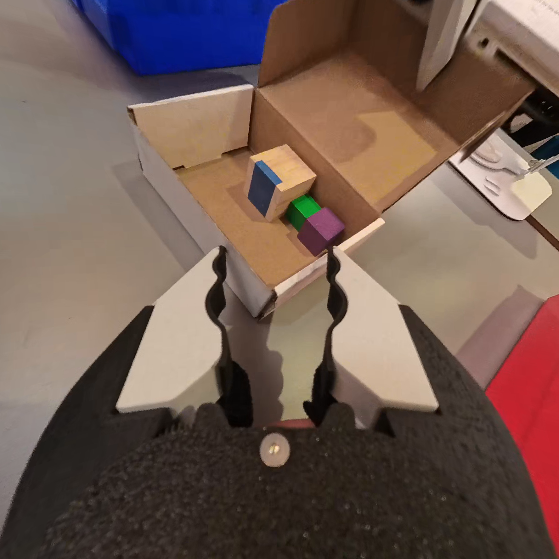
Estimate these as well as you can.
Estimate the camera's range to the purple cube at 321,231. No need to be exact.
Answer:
20 cm.
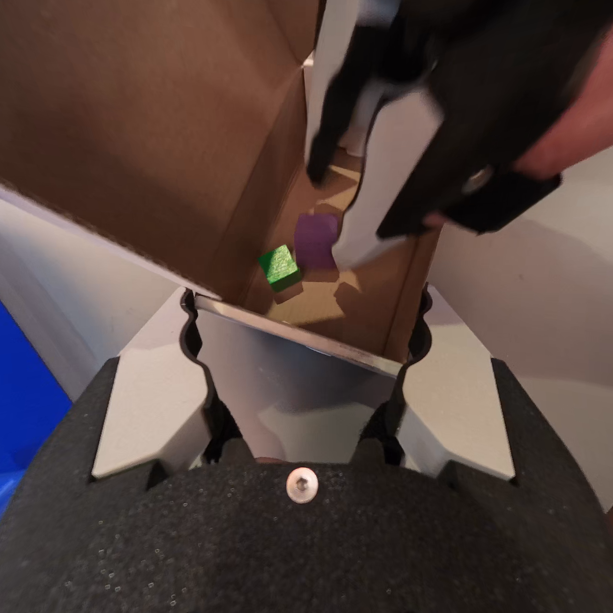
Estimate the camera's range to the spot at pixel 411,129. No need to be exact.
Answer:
7 cm.
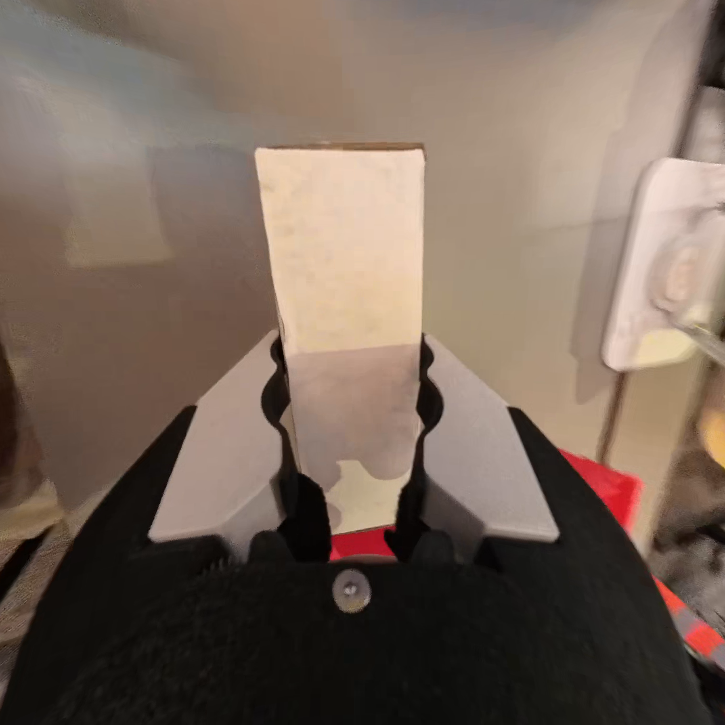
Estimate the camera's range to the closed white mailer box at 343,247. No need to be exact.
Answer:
11 cm.
